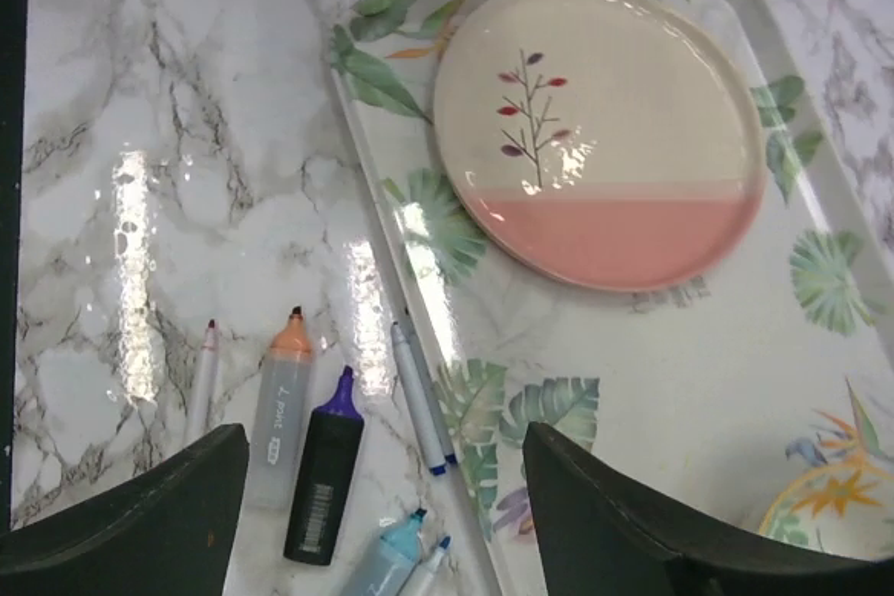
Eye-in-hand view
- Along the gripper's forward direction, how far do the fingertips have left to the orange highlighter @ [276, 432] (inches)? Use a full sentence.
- Counting only the direction the gripper points, the orange highlighter @ [276, 432] is ahead of the jaw tips by 3.3 inches.
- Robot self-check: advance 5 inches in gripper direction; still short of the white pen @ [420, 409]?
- No.
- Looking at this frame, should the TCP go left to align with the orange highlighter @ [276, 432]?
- Yes.
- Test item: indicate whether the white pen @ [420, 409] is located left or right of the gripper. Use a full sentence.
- Horizontally, the white pen @ [420, 409] is offset from the gripper to the right.
